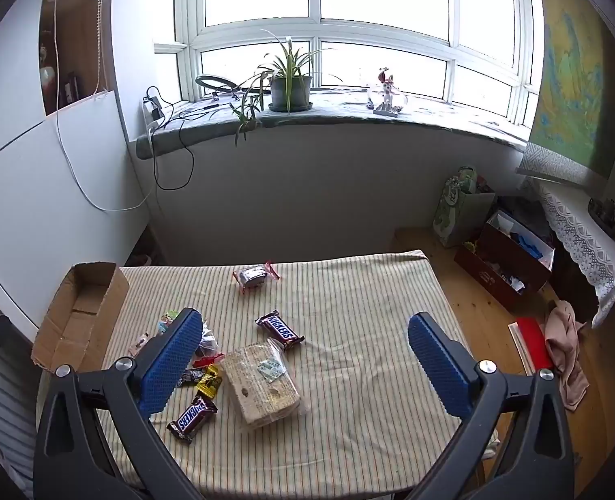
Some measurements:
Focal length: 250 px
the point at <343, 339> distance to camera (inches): 14.4
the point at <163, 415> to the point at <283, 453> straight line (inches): 7.0
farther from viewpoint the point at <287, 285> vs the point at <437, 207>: point at <437, 207>
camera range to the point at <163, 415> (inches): 10.0
